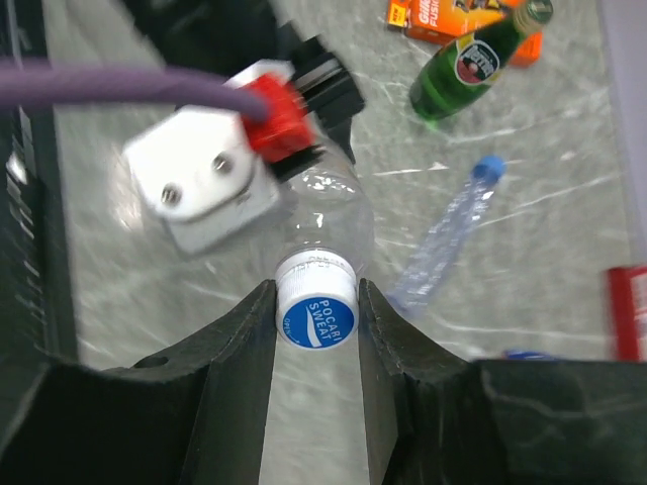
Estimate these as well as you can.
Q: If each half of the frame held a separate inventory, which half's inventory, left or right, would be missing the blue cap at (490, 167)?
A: Left.
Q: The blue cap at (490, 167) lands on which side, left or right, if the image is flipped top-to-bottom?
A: Right.
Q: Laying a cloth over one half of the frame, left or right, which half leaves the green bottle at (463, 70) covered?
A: Right.
